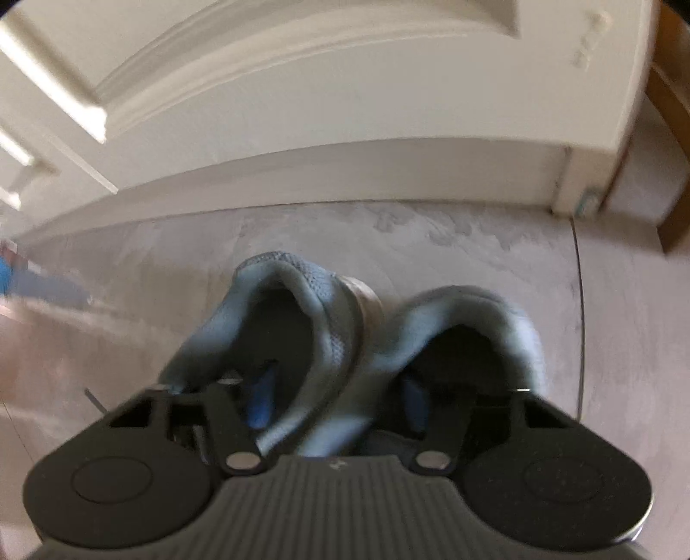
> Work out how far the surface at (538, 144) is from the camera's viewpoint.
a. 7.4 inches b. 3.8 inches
a
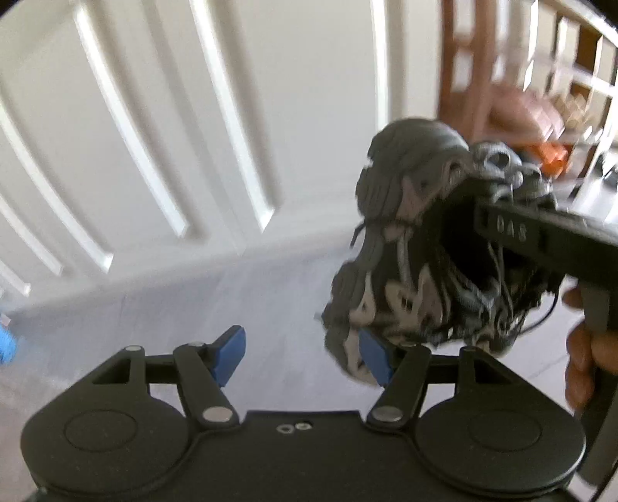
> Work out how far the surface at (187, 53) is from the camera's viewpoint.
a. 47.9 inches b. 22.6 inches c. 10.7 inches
c
